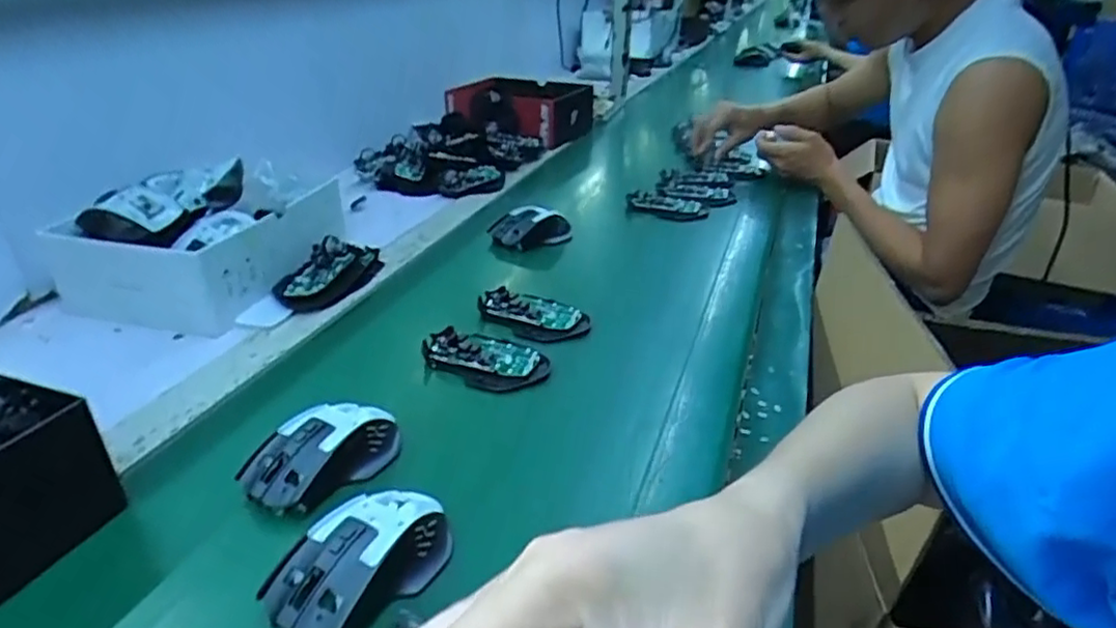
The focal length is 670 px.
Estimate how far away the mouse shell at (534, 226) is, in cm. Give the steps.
Edges: (490, 236), (568, 221)
Actual size ≈ 10.5 cm
Apparent size = sqrt((568 - 490)^2 + (236 - 221)^2) = 79 px
Distance from the camera = focal length * actual size / apparent size = 670 * 10.5 / 79 = 89.1 cm
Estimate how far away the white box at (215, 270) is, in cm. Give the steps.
Edges: (50, 276), (345, 230)
Actual size ≈ 33.8 cm
Apparent size = sqrt((345 - 50)^2 + (276 - 230)^2) = 299 px
Distance from the camera = focal length * actual size / apparent size = 670 * 33.8 / 299 = 75.7 cm
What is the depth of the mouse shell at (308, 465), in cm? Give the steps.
Edges: (244, 493), (393, 415)
Actual size ≈ 12.0 cm
Apparent size = sqrt((393 - 244)^2 + (493 - 415)^2) = 168 px
Distance from the camera = focal length * actual size / apparent size = 670 * 12.0 / 168 = 47.9 cm
